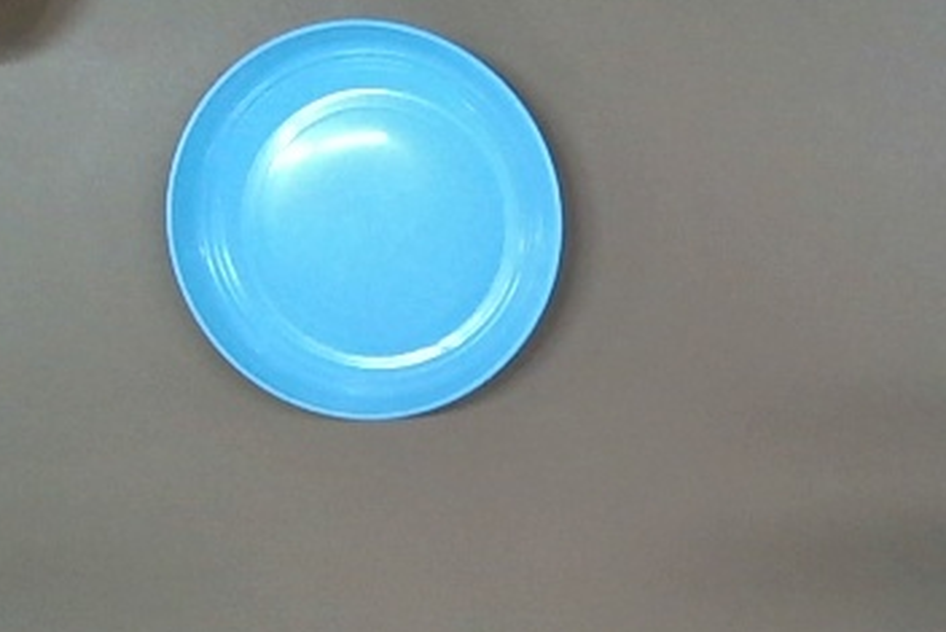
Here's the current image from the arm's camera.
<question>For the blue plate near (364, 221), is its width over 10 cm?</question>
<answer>yes</answer>
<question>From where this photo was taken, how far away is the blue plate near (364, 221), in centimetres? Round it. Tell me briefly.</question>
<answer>Somewhere near 54 cm.</answer>
